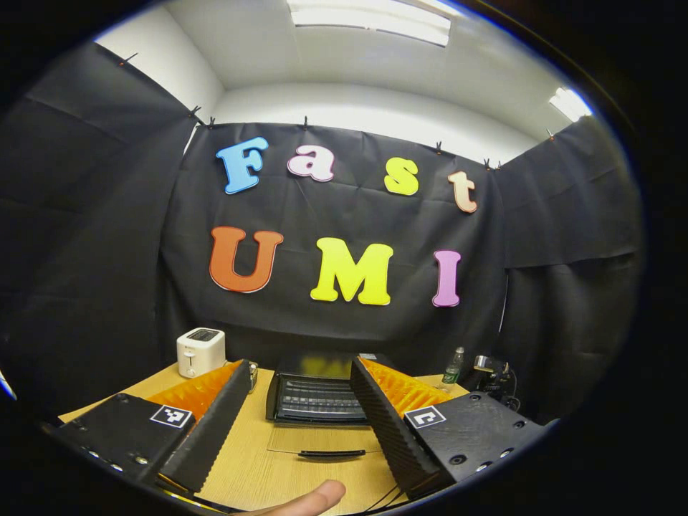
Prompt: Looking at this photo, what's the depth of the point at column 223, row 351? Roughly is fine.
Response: Around 66 centimetres

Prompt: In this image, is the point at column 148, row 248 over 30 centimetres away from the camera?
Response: Yes

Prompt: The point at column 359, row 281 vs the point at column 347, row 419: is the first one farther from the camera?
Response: Yes

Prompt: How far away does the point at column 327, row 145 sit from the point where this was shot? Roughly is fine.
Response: Around 105 centimetres

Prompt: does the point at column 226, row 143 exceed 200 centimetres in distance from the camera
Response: No

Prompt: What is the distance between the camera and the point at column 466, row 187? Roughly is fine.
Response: Around 106 centimetres

